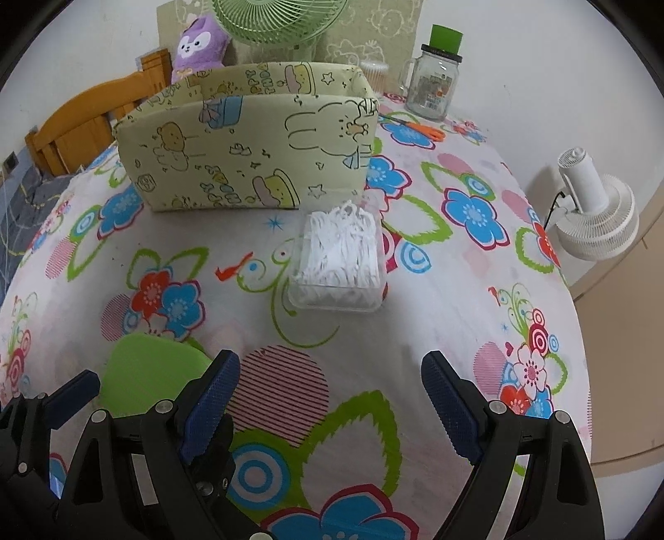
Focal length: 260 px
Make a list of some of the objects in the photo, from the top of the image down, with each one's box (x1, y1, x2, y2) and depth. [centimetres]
white cotton swab container: [360, 60, 389, 99], 34.6 cm
cartoon print storage box: [115, 62, 378, 211], 13.6 cm
orange scissors: [379, 114, 446, 142], 31.9 cm
white cotton swab container: [288, 208, 387, 312], 14.9 cm
clear plastic container: [288, 209, 387, 312], 14.7 cm

